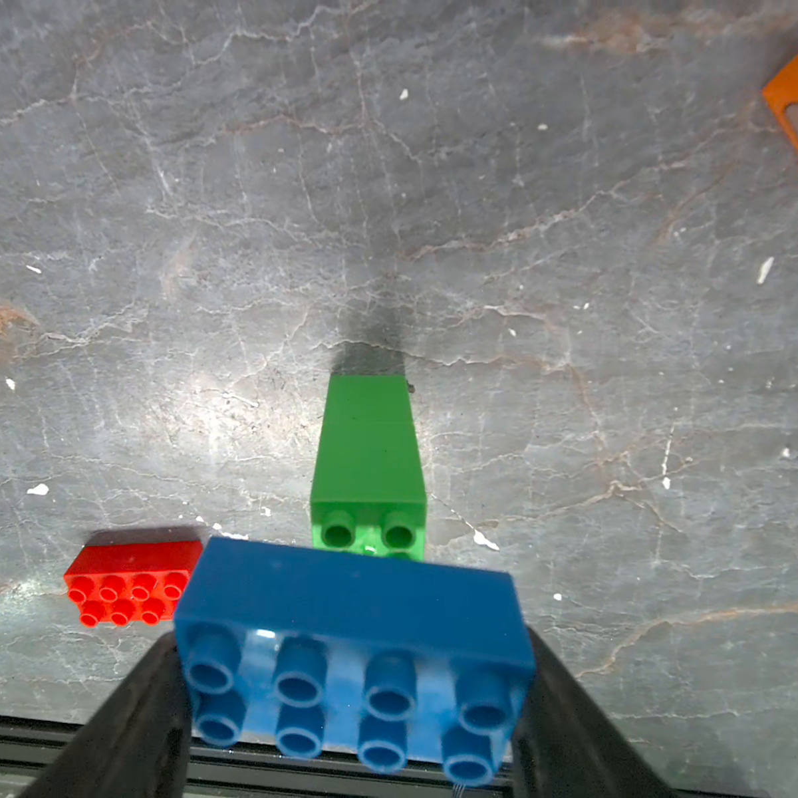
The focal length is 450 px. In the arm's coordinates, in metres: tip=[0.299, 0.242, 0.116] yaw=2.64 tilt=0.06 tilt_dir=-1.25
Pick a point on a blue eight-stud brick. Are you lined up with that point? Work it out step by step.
Blue eight-stud brick: pixel (354, 622)
Where the gripper would land: (350, 653)
Error right in the picture: about 0.001 m
Error up in the picture: about 0.019 m
Picture right, in the arm's axes = (cos(yaw), sin(yaw)) = (cos(2.64), sin(2.64)) = (-0.877, 0.481)
Picture up, in the arm's axes = (-sin(yaw), cos(yaw)) = (-0.481, -0.877)
Move = error right * picture right + error up * picture up = 0.001 * (-0.877, 0.481) + 0.019 * (-0.481, -0.877) = (-0.010, -0.016) m
Goal = tip + move = (0.299, 0.242) + (-0.010, -0.016) = (0.289, 0.226) m
Distance to move = sqrt((-0.010)^2 + (-0.016)^2) = 0.019 m
Lined up (within 0.02 m)? 0.019 < 0.02, so yes
